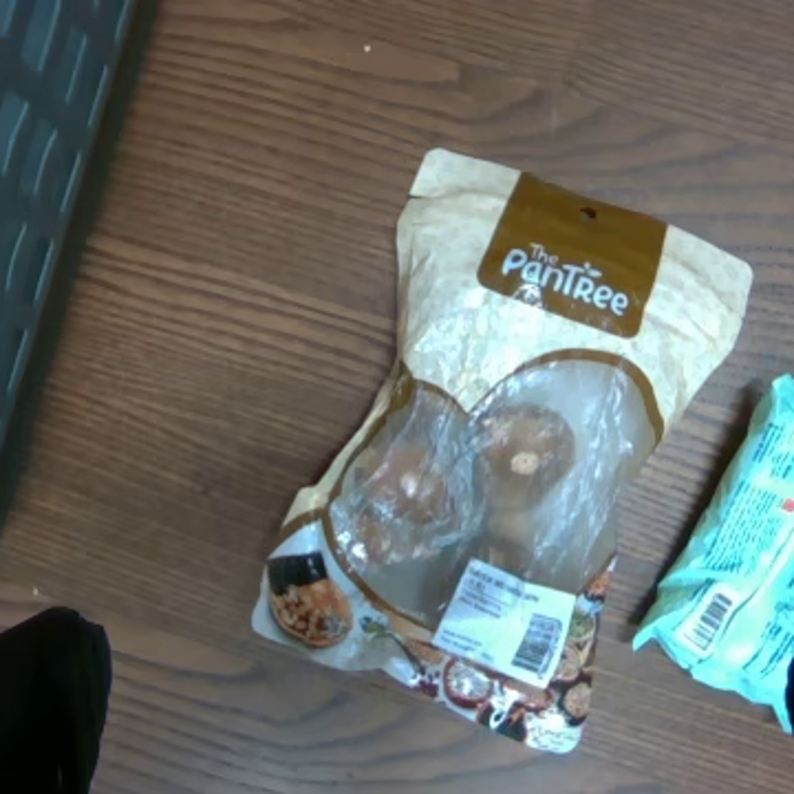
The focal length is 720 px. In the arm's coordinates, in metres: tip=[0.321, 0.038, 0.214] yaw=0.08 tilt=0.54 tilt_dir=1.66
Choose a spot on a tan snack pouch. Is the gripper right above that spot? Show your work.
Tan snack pouch: at (435, 576)
Going straight down, the gripper lands at: (439, 523)
Error right in the image ~ -0.001 m
Error up in the image ~ -0.021 m
Image right, in the arm's axes = (cos(yaw), sin(yaw)) = (cos(0.08), sin(0.08)) = (0.997, 0.080)
Image up, in the arm's axes = (-sin(yaw), cos(yaw)) = (-0.080, 0.997)
Move = error right * image right + error up * image up = -0.001 * (0.997, 0.080) + (-0.021) * (-0.080, 0.997) = (0.001, -0.021) m
Goal = tip + move = (0.321, 0.038) + (0.001, -0.021) = (0.322, 0.017) m
Length of the move = sqrt(0.001**2 + (-0.021)**2) = 0.021 m
Lined up (within 0.02 m)? 0.021 >= 0.02, so no
